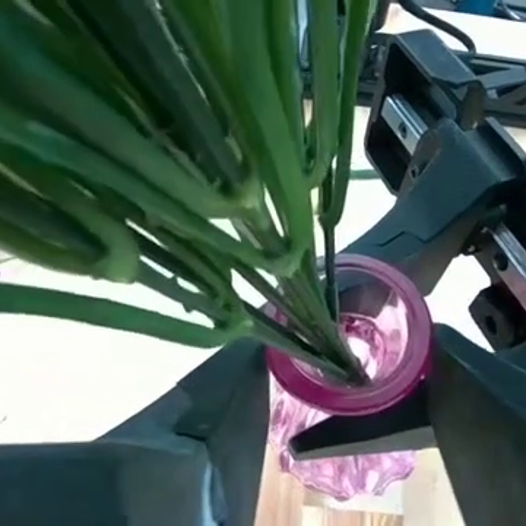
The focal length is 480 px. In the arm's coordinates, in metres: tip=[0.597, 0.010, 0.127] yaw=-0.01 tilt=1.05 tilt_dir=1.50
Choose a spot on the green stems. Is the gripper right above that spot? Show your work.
Green stems: pixel (300, 219)
Spot straight below the gripper: (299, 495)
Gap right in the picture ~ -0.016 m
Gap up in the picture ~ -0.001 m
Picture right, in the arm's axes = (cos(yaw), sin(yaw)) = (cos(-0.01), sin(-0.01)) = (1.000, -0.010)
Picture up, in the arm's axes = (-sin(yaw), cos(yaw)) = (0.010, 1.000)
Move = gap right * picture right + gap up * picture up = -0.016 * (1.000, -0.010) + (-0.001) * (0.010, 1.000) = (-0.016, -0.001) m
New position = tip + move = (0.597, 0.010) + (-0.016, -0.001) = (0.581, 0.009) m
Distance to move = sqrt((-0.016)**2 + (-0.001)**2) = 0.016 m
Lined up (within 0.02 m)? 0.016 < 0.02, so yes
